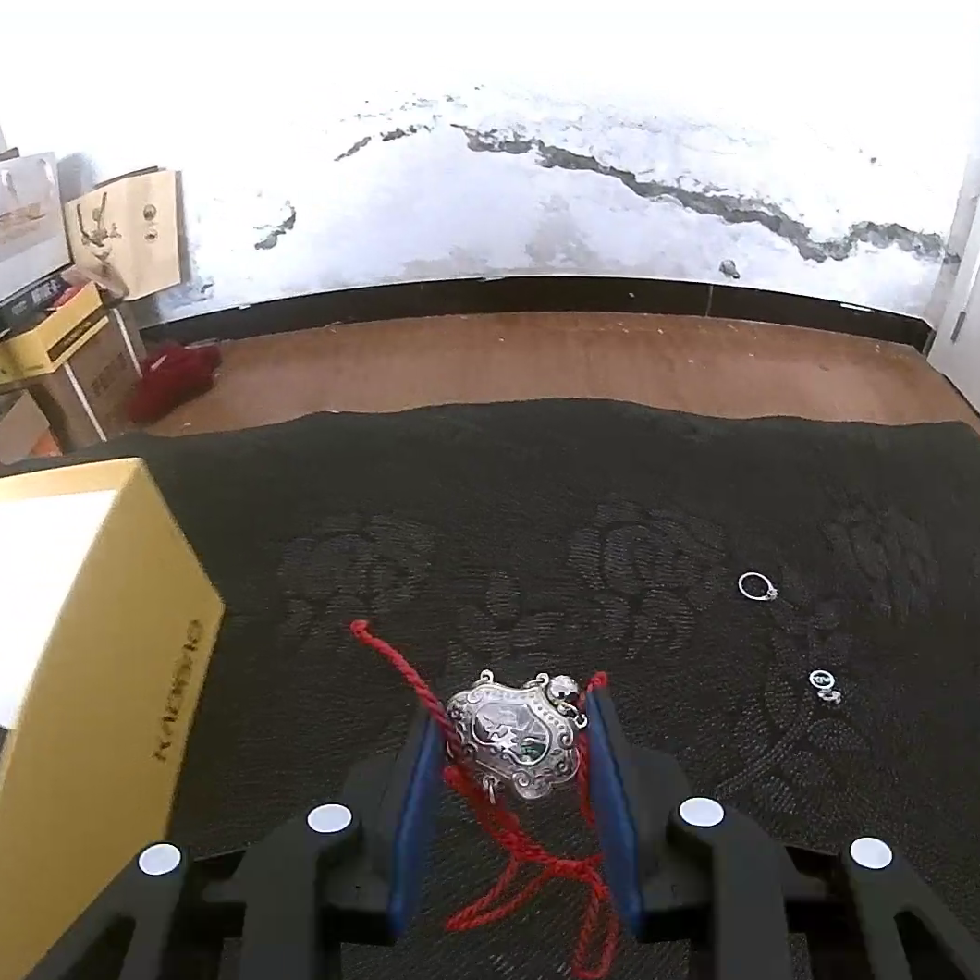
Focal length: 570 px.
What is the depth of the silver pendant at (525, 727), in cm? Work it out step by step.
Physical size ≈ 2.5 cm
Endpoints: (466, 754), (576, 705)
Size in the image = √((576 - 466)² + (754 - 705)²) = 120 px
Distance from the camera = focal length × physical size / size in the image = 570 × 2.5 / 120 = 11.9 cm
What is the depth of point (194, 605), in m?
0.247
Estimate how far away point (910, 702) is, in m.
0.235
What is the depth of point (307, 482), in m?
0.348
